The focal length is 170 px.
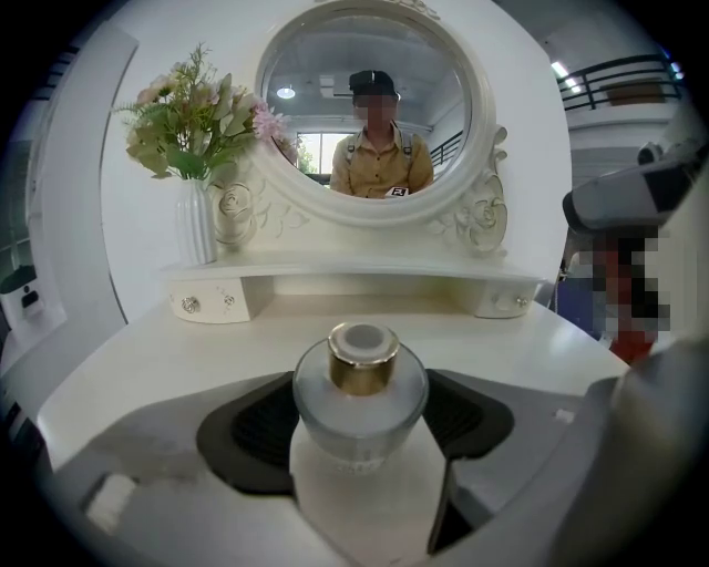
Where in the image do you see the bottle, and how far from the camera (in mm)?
[359,399], 73 mm

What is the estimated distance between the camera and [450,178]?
26.4 centimetres

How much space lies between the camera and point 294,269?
0.645 feet

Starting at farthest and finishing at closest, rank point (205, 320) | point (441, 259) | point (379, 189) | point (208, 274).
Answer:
point (379, 189), point (441, 259), point (205, 320), point (208, 274)

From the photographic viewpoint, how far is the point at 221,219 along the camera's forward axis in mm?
249

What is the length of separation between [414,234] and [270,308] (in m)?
0.30

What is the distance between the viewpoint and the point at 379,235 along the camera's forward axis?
0.993 ft

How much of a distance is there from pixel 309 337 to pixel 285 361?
0.158 feet

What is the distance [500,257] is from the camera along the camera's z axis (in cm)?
32.7

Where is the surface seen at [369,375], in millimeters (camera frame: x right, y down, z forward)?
(5, 40, 68)

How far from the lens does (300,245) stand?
11.88 inches

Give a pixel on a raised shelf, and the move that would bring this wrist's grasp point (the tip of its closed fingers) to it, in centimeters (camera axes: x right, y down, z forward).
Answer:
(355,267), offset (-1.1, -7.5, 9.7)

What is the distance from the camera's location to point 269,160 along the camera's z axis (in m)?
0.23

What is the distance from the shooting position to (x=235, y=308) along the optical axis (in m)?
0.21

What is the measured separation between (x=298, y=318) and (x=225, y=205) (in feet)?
0.81

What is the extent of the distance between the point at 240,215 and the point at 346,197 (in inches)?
7.75

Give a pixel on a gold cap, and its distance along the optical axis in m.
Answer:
(361,358), 0.067 m

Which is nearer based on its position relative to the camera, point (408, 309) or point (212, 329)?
point (212, 329)

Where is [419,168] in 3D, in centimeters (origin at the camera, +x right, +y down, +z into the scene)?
(29.4, -55.4, 67.5)

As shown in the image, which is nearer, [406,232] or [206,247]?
[206,247]
